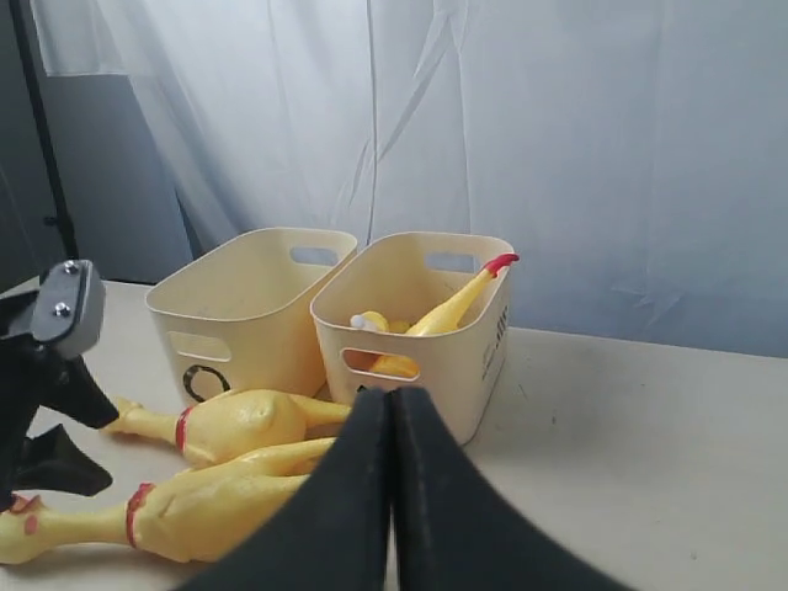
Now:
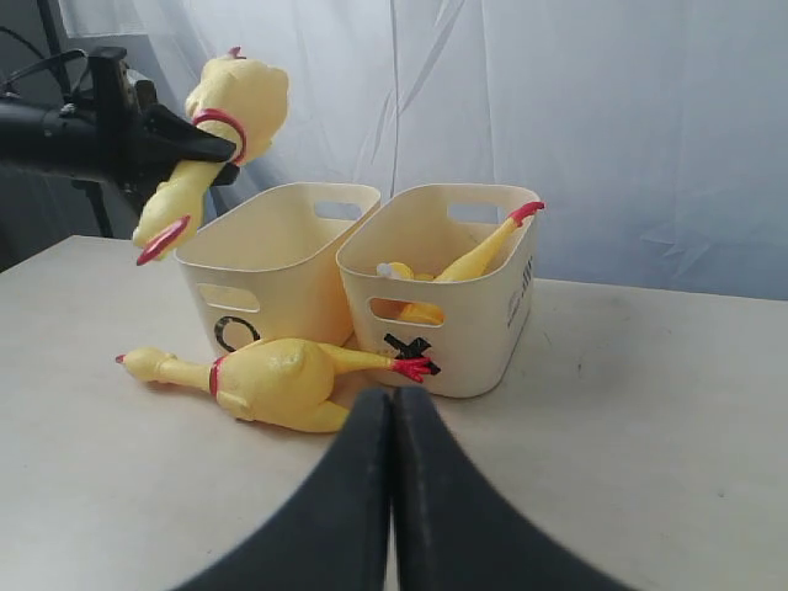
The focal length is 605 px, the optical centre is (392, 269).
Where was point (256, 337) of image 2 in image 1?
[226, 388]
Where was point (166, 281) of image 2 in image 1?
[136, 324]
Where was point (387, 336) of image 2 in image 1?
[360, 388]
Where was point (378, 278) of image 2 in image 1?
[352, 330]
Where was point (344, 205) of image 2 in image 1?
[321, 250]
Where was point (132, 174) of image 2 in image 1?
moved
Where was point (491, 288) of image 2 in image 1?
[466, 342]
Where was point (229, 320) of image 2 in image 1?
[199, 369]
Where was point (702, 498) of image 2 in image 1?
[676, 560]
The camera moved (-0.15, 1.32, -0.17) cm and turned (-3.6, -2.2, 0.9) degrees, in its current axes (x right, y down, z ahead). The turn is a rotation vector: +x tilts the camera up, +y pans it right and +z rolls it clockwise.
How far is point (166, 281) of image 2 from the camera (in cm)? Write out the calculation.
Match in image 1: (136, 324)
Lens distortion: small
Without the rotation = (136, 324) rotated by (3.6, 2.2, -0.9) degrees = (164, 289)
Disparity in y = 289 - 281 = 8 px, too small to triangulate
Depth ≈ 95.0 cm
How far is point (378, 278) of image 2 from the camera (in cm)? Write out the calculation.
Match in image 1: (352, 330)
Lens distortion: small
Without the rotation = (352, 330) rotated by (3.6, 2.2, -0.9) degrees = (376, 292)
Disparity in y = 292 - 278 = 14 px
Pixels from centre = 292 - 269 = 23 px
Depth = (focal length × move down - pixels from centre × move ahead) / disparity = (605 × 1.32 - 23 × (-0.17)) / 14 = (798.6 - (-3.91)) / 14 = 802.51 / 14 = 57.3 cm
